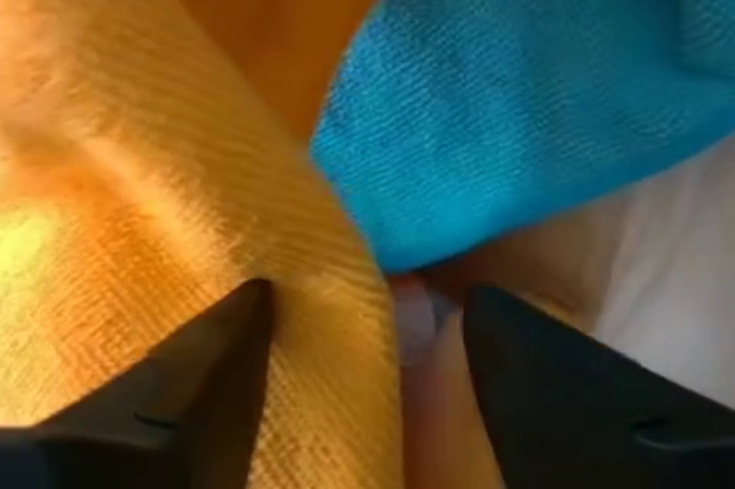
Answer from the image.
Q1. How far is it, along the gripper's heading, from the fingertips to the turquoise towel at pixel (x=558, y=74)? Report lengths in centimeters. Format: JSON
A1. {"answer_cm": 3}

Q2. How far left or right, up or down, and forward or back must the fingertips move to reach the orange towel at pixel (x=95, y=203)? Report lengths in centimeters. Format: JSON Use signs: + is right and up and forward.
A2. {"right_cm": -5, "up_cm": 2, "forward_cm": 1}

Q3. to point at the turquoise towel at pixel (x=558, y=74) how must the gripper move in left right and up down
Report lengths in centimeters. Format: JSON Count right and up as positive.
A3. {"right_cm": 4, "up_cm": 4}

